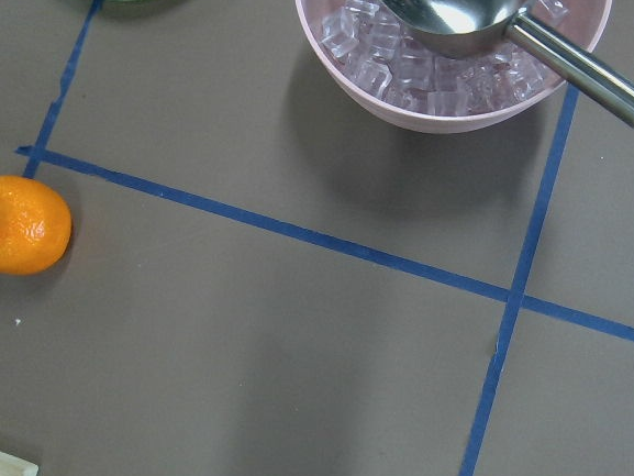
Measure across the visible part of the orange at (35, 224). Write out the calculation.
Physical size ~ 6.8 cm
Endpoints: (35, 180), (35, 272)
Size in the image = 272 - 180 = 92 px
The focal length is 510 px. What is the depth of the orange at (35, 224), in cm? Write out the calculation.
Depth = focal length * physical size / size in the image = 510 * 6.8 / 92 = 37.7 cm
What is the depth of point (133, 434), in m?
0.383
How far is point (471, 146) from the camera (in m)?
0.398
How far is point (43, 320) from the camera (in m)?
0.397
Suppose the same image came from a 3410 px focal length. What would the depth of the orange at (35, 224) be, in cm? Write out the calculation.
Depth = focal length * physical size / size in the image = 3410 * 6.8 / 92 = 252.0 cm
